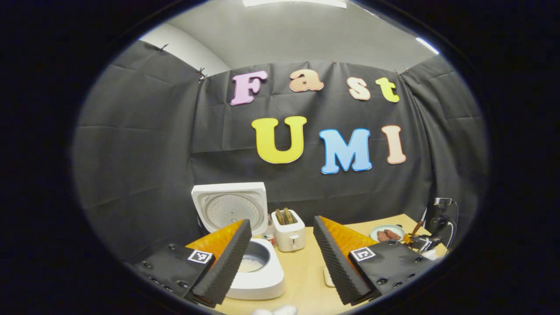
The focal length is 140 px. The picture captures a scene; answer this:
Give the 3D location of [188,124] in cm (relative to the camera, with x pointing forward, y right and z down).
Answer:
(92.0, -73.3, -31.8)

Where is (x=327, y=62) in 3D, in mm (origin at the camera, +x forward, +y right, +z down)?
(844, 398, -908)

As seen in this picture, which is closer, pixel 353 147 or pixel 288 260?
pixel 288 260

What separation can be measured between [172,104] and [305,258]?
136.3cm

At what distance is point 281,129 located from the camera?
0.90 m

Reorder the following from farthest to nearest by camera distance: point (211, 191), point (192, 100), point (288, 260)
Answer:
1. point (192, 100)
2. point (288, 260)
3. point (211, 191)

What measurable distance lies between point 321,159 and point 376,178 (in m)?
0.45

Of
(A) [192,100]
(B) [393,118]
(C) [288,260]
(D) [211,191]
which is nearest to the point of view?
(D) [211,191]

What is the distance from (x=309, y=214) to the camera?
0.88m

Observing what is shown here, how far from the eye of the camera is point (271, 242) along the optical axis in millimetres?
576

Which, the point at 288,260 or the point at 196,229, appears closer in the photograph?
the point at 288,260

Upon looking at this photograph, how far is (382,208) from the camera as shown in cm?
78.9

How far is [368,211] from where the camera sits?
2.672 ft

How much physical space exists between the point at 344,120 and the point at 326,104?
0.18m

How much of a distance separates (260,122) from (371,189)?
931mm

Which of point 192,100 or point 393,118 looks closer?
point 393,118

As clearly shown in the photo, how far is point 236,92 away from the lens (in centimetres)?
96.0

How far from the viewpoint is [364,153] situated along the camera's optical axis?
81.5 centimetres

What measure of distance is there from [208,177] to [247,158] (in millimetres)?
357

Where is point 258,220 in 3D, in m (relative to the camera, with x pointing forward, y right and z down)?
(0.484, -0.081, 0.268)

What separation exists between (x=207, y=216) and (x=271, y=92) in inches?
38.10

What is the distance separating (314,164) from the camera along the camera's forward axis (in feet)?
2.88

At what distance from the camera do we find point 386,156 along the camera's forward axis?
0.79 metres
